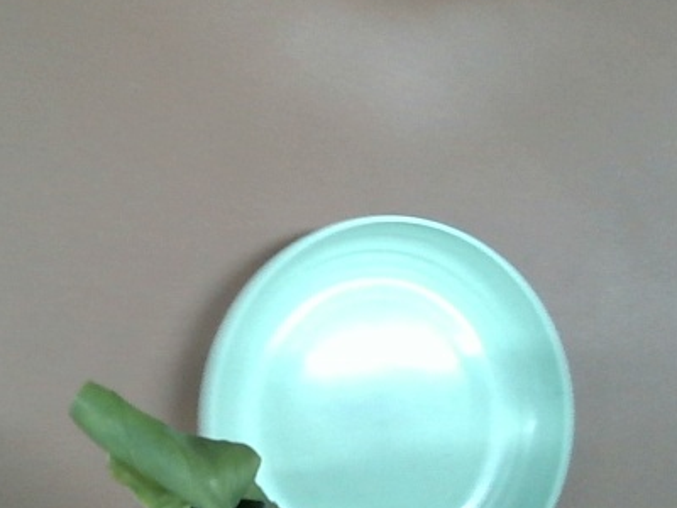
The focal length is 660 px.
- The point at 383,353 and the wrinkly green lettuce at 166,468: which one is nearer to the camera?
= wrinkly green lettuce at 166,468
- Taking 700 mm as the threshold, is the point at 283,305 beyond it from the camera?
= no
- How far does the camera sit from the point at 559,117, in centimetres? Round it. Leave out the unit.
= 42
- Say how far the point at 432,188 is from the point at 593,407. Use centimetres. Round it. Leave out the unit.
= 16
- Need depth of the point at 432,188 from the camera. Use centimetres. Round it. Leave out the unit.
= 37
